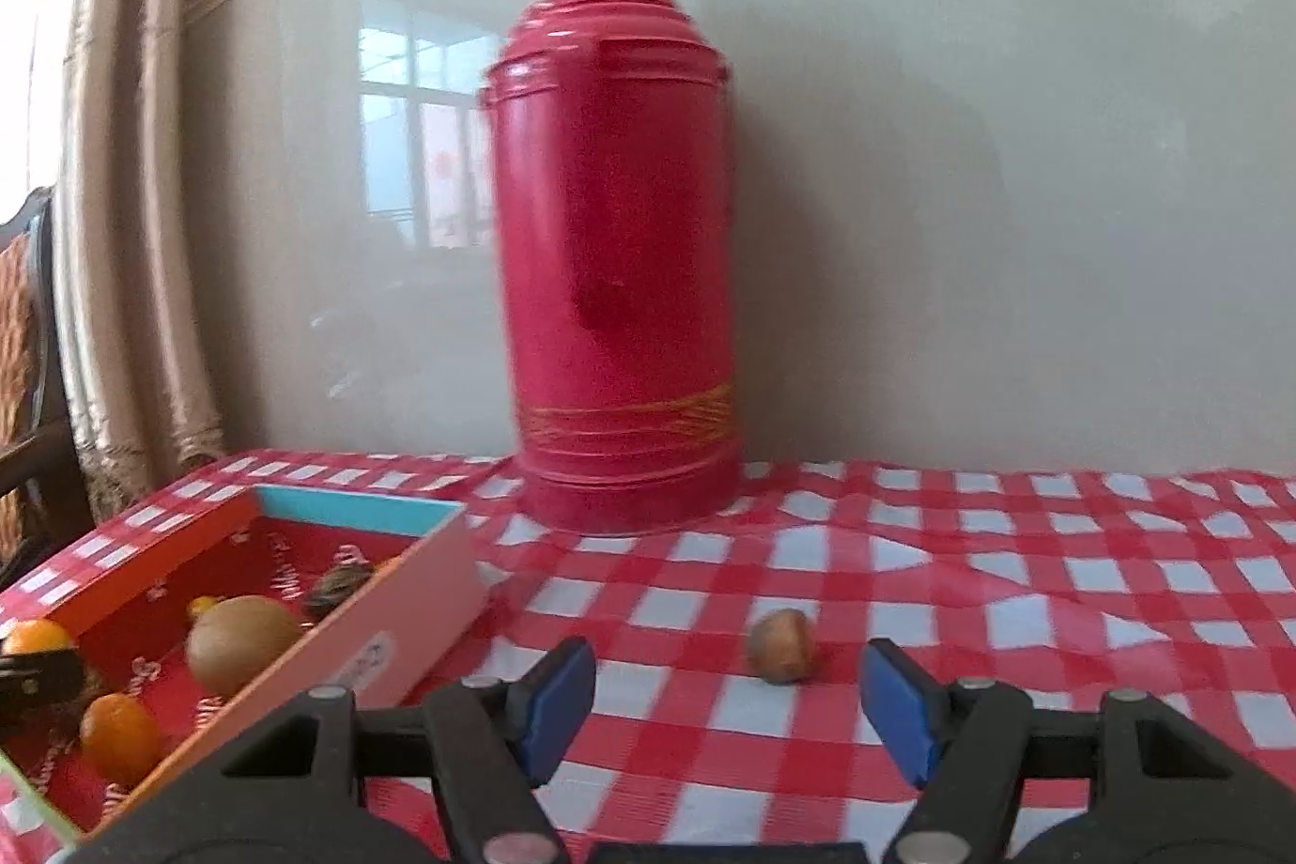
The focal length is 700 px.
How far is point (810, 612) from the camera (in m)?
0.325
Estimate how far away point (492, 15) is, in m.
0.455
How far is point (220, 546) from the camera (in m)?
0.322
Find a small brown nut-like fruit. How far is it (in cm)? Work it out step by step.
Pixel: (781, 646)
Edge pixels: (781, 609), (781, 685)
Size in the image = 685 - 609 = 76 px
Actual size: about 3.1 cm
Distance from the camera = focal length * actual size / size in the image = 700 * 3.1 / 76 = 28.6 cm
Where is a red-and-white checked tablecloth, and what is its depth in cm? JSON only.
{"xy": [1170, 599], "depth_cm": 30.3}
